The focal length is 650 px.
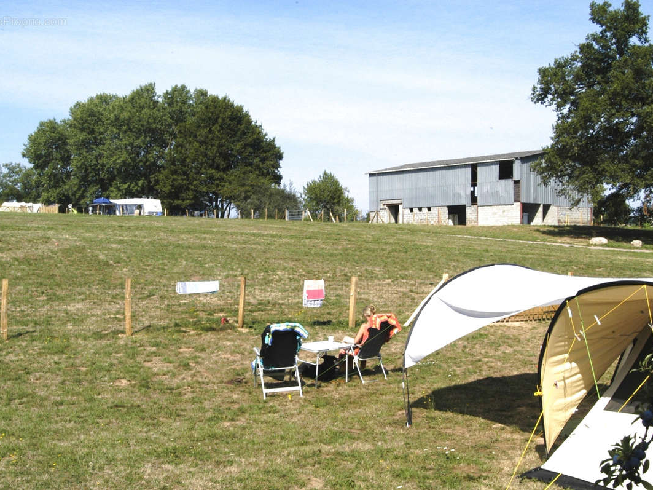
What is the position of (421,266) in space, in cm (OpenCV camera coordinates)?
(357, 81, 2421)

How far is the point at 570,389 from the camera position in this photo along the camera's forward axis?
795 centimetres

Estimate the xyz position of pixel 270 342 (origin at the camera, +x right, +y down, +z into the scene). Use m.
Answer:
(-0.92, 1.60, 10.64)

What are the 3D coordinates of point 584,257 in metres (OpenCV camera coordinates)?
(11.74, 0.56, 29.38)

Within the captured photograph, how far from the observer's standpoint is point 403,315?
55.8 ft

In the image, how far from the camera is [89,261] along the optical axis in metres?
22.2

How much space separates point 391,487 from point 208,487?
1892mm

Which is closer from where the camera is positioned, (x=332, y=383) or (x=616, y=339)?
(x=616, y=339)

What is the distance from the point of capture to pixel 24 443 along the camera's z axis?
7794mm

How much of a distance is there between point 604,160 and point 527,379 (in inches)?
1204

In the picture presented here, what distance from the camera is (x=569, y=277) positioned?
910 cm

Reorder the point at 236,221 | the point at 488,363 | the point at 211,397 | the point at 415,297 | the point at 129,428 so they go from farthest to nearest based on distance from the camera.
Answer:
the point at 236,221, the point at 415,297, the point at 488,363, the point at 211,397, the point at 129,428

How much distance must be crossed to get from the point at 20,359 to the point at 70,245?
13.6 m

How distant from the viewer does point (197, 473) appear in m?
7.05

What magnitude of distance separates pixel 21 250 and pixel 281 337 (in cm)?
1610

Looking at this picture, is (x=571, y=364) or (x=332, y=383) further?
(x=332, y=383)

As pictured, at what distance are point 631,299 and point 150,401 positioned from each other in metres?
6.96

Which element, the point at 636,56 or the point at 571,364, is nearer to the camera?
the point at 571,364

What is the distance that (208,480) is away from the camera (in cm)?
687

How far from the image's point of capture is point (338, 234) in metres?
34.7

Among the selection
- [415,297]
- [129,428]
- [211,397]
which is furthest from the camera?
[415,297]

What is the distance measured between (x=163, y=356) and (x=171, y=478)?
596cm

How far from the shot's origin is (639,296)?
7.41 m
